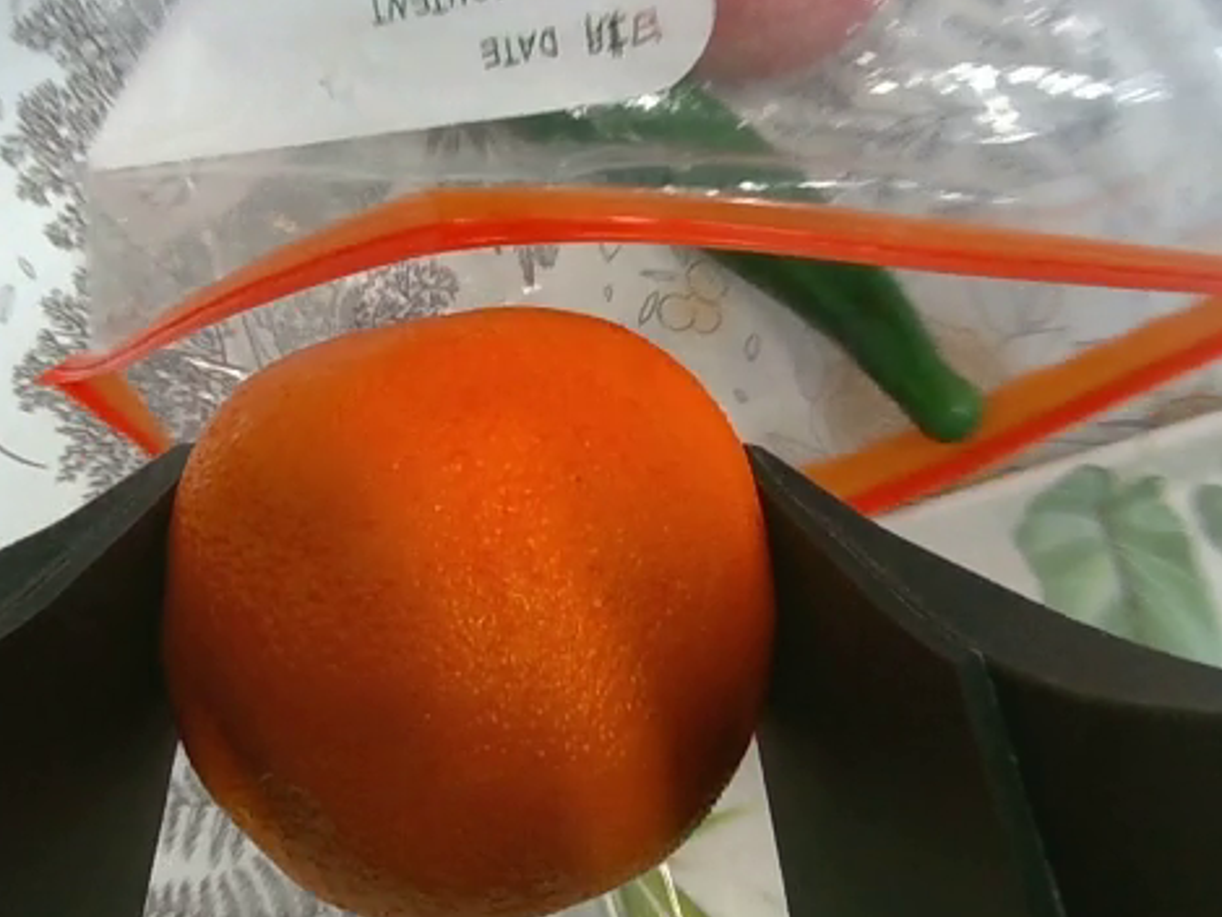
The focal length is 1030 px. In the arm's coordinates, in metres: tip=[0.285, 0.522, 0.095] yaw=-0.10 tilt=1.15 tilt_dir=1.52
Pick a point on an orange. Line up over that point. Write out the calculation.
Orange: pixel (467, 642)
Going straight down, the gripper lands at: (473, 471)
Error right in the picture ≈ 0.006 m
Error up in the picture ≈ -0.023 m
Picture right, in the arm's axes = (cos(yaw), sin(yaw)) = (cos(-0.10), sin(-0.10)) = (0.995, -0.100)
Picture up, in the arm's axes = (-sin(yaw), cos(yaw)) = (0.100, 0.995)
Move = error right × picture right + error up × picture up = 0.006 × (0.995, -0.100) + (-0.023) × (0.100, 0.995) = (0.004, -0.023) m
Goal = tip + move = (0.285, 0.522) + (0.004, -0.023) = (0.289, 0.499) m
Distance to move = √(0.004² + (-0.023)²) = 0.023 m
Already lined up (within 0.02 m)? 0.023 ≥ 0.02, so no
